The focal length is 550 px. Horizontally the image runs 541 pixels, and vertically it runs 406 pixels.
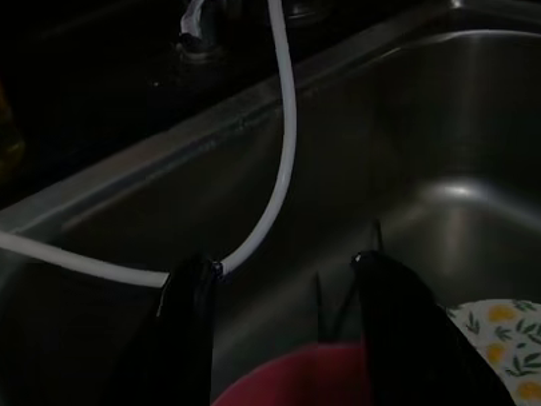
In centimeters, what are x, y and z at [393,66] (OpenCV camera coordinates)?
(11.3, -12.6, 50.6)

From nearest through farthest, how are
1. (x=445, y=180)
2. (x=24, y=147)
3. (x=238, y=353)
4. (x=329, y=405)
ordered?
1. (x=329, y=405)
2. (x=24, y=147)
3. (x=238, y=353)
4. (x=445, y=180)

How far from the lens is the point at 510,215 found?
1.848ft

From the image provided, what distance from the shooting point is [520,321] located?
42.4 centimetres

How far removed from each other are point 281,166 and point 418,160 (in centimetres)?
19.6

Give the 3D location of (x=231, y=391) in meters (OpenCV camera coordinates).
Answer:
(-0.023, 0.110, 0.316)

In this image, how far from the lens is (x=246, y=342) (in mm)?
496

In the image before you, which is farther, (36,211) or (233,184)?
(233,184)

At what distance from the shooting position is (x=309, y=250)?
53.7 cm

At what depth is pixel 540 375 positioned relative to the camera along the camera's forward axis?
1.293 feet

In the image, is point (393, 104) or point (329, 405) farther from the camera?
point (393, 104)

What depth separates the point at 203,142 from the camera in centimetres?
41.9

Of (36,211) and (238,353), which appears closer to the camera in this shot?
(36,211)

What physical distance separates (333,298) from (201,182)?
0.617 feet

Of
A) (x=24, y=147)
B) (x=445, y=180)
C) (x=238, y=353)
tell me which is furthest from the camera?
(x=445, y=180)

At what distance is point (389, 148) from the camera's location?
55.0 cm

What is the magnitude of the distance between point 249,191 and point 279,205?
3.2 cm

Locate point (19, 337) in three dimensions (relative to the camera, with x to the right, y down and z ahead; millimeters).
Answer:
(-152, 82, 321)

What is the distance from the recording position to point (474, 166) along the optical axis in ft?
1.890

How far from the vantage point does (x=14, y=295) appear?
0.331 metres

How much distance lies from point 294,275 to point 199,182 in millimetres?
157

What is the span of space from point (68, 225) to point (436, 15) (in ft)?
1.294

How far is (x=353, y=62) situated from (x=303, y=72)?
2.05 inches
